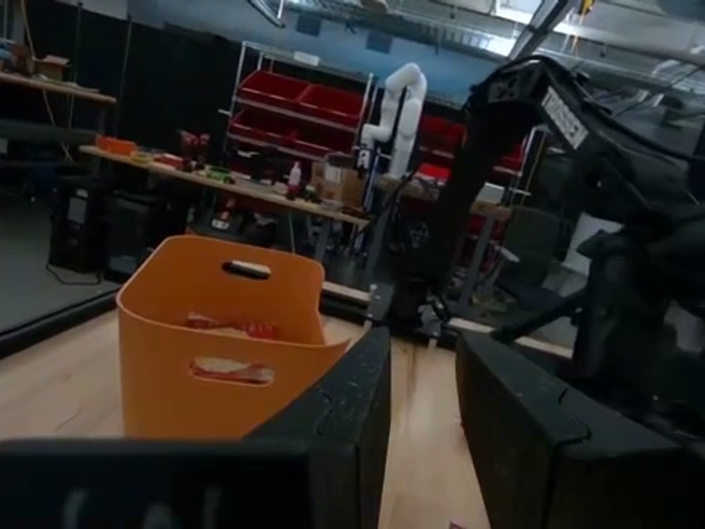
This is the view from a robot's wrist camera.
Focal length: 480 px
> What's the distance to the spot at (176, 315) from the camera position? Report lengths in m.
The spot at (176, 315) appears at a camera distance of 0.557 m.
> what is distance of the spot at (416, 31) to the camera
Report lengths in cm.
The distance from the camera to the spot at (416, 31) is 478.4 cm.
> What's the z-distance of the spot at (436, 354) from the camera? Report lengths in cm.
Relative to the camera, the spot at (436, 354) sits at a depth of 75.7 cm.
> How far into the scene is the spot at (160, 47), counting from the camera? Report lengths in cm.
The spot at (160, 47) appears at a camera distance of 428.7 cm.
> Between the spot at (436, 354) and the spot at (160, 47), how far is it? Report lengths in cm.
A string stretched from the spot at (160, 47) to the spot at (436, 354) would measure 446.6 cm.
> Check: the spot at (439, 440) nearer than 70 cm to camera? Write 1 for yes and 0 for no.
1
